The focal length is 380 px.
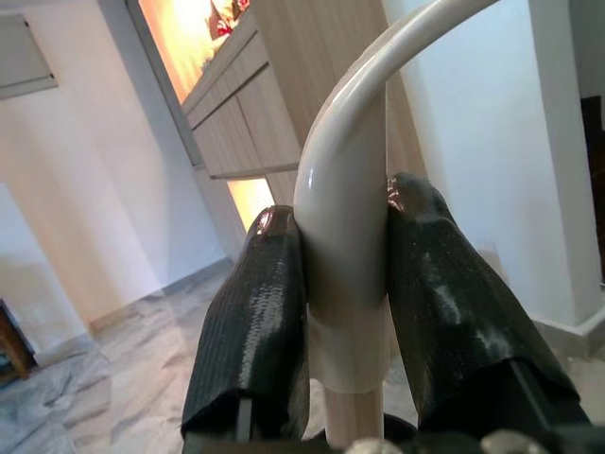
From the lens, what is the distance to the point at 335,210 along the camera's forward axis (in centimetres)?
7.7

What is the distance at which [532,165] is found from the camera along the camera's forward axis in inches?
38.74

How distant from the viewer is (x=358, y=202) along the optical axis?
77 mm

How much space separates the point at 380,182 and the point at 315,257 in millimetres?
21

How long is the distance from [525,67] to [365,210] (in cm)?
105.7

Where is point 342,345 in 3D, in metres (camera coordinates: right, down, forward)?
(0.010, 0.031, 0.094)

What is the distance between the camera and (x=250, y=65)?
1192 millimetres

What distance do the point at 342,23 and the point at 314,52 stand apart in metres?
0.136

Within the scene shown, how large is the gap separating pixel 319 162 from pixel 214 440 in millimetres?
64

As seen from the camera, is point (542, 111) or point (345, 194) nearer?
point (345, 194)

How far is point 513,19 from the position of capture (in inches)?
35.71

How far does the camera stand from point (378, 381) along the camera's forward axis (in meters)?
0.104

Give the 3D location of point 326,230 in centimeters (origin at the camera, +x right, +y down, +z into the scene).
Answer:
(0.5, 0.2, 7.9)

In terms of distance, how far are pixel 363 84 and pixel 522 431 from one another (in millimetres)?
77

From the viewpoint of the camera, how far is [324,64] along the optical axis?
112.5 cm

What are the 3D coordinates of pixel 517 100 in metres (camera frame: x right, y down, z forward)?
(0.541, -0.301, 0.961)

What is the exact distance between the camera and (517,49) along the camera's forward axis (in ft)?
3.019

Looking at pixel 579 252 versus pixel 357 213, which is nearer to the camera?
pixel 357 213

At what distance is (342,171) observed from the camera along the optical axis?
0.074 m

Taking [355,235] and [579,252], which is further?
[579,252]

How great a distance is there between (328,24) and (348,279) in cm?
119.5
